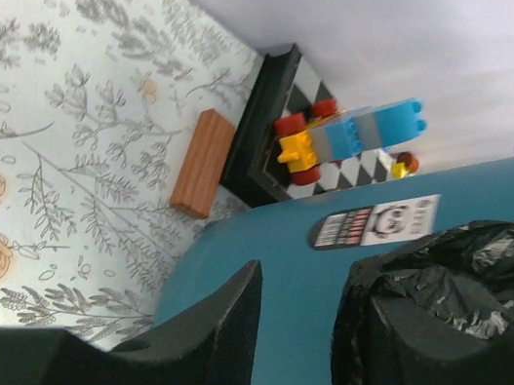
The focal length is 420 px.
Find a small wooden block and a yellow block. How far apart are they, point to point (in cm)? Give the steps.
Small wooden block: at (198, 179), depth ≈ 33.2 cm
Yellow block: at (298, 155), depth ≈ 36.1 cm
Difference across the image ≈ 8.2 cm
Depth difference = 36.1 - 33.2 = 2.9 cm
Total distance = √(difference across the image² + depth difference²) = √(8.2² + 2.9²) = 8.7 cm
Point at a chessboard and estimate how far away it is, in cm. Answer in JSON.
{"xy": [290, 87], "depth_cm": 40.2}
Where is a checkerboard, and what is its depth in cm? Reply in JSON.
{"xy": [356, 172], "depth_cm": 50.1}
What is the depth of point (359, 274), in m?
0.129
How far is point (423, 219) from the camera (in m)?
0.195
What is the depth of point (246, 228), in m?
0.277
